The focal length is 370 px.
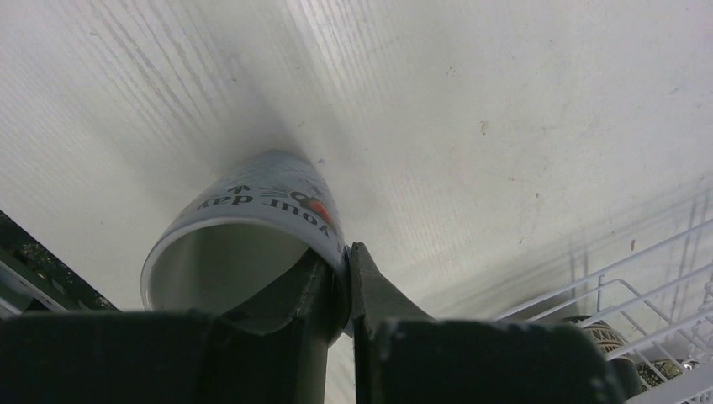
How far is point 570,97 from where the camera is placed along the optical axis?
21.7cm

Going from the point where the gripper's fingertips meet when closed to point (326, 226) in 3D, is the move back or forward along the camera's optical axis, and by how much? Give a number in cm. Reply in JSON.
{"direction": "back", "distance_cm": 2.6}

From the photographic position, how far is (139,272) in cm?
20.8

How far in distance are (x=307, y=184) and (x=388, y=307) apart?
0.081 metres

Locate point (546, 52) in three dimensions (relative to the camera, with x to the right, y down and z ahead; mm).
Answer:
(106, -85, 200)

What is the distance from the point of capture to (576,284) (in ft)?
0.994

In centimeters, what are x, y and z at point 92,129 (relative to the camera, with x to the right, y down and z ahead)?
(-12.2, -3.6, 16.7)

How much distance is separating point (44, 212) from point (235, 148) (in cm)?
10.0

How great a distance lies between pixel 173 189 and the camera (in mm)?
189

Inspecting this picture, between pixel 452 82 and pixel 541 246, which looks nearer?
pixel 452 82

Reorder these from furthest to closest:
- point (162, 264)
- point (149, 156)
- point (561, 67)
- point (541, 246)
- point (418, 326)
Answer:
point (541, 246) → point (561, 67) → point (149, 156) → point (162, 264) → point (418, 326)

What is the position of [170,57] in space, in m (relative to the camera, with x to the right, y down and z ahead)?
(-0.082, -0.066, 0.160)

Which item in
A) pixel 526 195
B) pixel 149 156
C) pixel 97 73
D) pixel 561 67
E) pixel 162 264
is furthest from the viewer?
pixel 526 195

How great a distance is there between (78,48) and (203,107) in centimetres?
5.3

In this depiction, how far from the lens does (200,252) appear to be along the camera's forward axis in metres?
0.148

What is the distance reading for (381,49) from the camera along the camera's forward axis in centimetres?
17.9

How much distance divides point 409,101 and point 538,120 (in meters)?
0.086

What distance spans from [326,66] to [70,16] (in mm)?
107

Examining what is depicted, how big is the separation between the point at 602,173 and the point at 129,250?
0.308 meters

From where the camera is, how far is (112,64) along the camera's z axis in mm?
157

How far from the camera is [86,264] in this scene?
0.651 feet

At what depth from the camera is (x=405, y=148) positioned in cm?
20.8

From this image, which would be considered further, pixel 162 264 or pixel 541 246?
pixel 541 246

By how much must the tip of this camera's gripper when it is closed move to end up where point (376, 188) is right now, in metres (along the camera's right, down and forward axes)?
(0.018, -0.028, 0.067)

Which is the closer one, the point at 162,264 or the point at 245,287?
the point at 162,264

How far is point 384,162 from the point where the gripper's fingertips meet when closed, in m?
0.077

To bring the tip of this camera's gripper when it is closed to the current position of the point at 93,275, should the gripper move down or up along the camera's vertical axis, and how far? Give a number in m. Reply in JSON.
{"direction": "down", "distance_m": 0.022}
